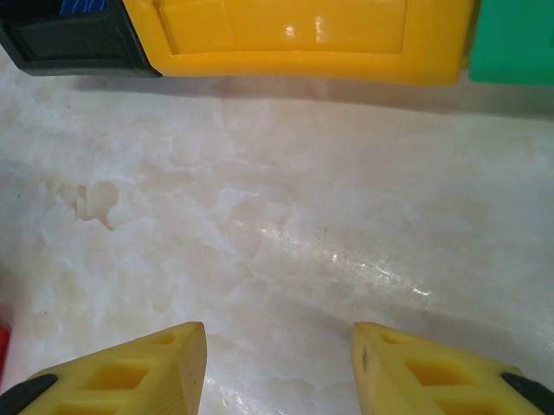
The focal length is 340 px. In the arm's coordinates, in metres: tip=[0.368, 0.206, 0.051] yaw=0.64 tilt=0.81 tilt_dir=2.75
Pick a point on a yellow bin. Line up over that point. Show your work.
Yellow bin: at (286, 35)
Spot straight below the gripper: (328, 325)
Offset right in the picture ≈ 0.004 m
Offset up in the picture ≈ 0.094 m
Picture right, in the arm's axes = (cos(yaw), sin(yaw)) = (cos(0.64), sin(0.64)) = (0.802, 0.597)
Picture up, in the arm's axes = (-sin(yaw), cos(yaw)) = (-0.597, 0.802)
Move = offset right * picture right + offset up * picture up = 0.004 * (0.802, 0.597) + 0.094 * (-0.597, 0.802) = (-0.053, 0.078) m
Goal = tip + move = (0.368, 0.206) + (-0.053, 0.078) = (0.315, 0.284) m
Distance to move = sqrt((-0.053)^2 + 0.078^2) = 0.094 m
Lined up before the move (within 0.02 m)? 0.094 >= 0.02, so no
